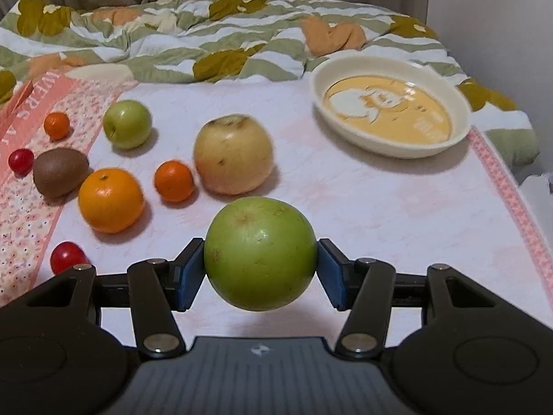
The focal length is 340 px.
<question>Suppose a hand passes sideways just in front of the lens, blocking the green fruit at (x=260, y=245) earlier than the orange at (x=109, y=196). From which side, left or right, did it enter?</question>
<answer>Right.</answer>
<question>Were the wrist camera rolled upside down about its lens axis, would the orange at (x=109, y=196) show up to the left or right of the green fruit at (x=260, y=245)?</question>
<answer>Right.</answer>
